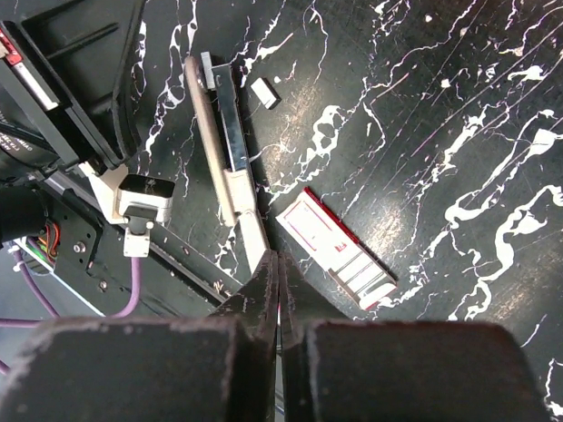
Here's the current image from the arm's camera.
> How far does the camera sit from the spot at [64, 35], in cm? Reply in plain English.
Measured from the camera, the spot at [64, 35] is 21.8 cm away.
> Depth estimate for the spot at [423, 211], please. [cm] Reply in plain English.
From the lens, the spot at [423, 211] is about 29.2 cm away.
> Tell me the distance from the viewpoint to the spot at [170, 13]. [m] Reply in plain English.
In this image, the depth of the spot at [170, 13] is roughly 0.335 m.
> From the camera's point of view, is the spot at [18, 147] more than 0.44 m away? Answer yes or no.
No.
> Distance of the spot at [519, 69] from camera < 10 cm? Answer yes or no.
No.
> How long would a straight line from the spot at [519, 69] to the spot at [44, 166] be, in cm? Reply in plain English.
The distance from the spot at [519, 69] to the spot at [44, 166] is 34.2 cm.
